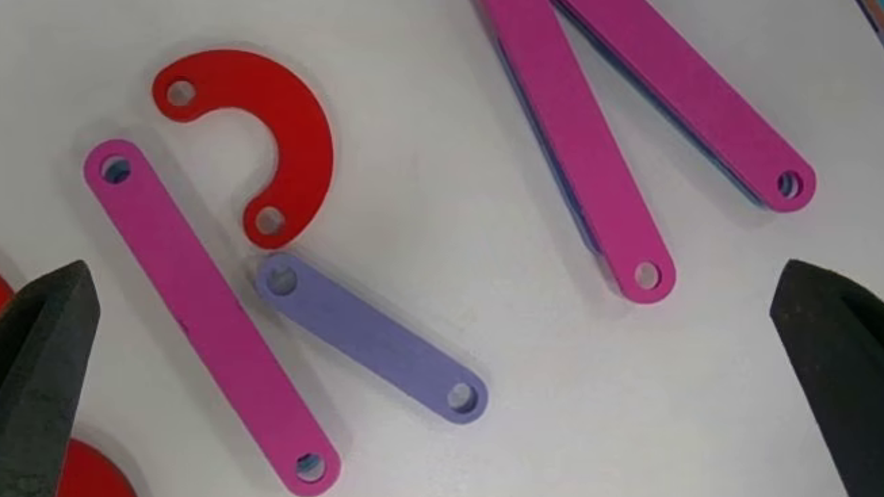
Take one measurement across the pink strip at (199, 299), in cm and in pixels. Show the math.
Real span ~ 13.1 cm
Edges: (99, 145), (324, 491)
Span in pixels = sqrt((324 - 99)**2 + (491 - 145)**2) = 413 px
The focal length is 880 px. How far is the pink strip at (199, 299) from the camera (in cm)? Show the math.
Depth = focal length * real span / span in pixels = 880 * 13.1 / 413 = 27.9 cm
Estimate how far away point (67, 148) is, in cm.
28.4
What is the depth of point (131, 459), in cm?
28.5
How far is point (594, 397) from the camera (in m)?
0.300
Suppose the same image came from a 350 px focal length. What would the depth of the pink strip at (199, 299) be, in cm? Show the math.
Depth = focal length * real span / span in pixels = 350 * 13.1 / 413 = 11.1 cm
